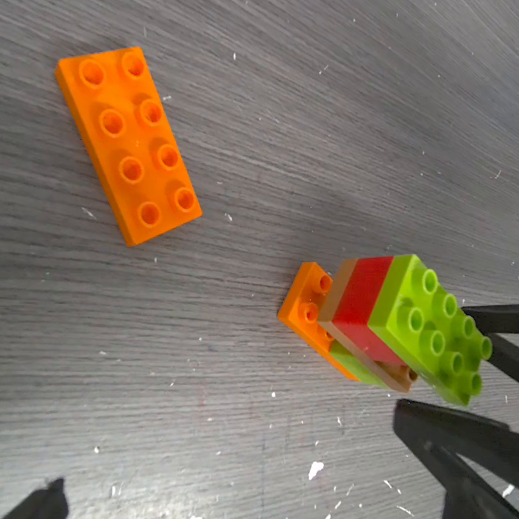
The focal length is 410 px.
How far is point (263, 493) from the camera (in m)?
0.196
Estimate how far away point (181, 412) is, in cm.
17.2
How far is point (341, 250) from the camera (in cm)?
23.0
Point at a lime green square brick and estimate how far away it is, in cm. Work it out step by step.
Pixel: (434, 337)
Edges: (403, 359), (457, 306)
Size in pixels = √((457 - 403)² + (359 - 306)²) = 76 px
Real size ≈ 3.1 cm
Distance from the camera = focal length × real size / size in pixels = 410 × 3.1 / 76 = 16.7 cm
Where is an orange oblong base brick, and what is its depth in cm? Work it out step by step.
Pixel: (106, 81)
Edges: (90, 156), (168, 124)
Size in pixels = √((168 - 90)² + (156 - 124)²) = 84 px
Real size ≈ 3.2 cm
Distance from the camera = focal length × real size / size in pixels = 410 × 3.2 / 84 = 15.6 cm
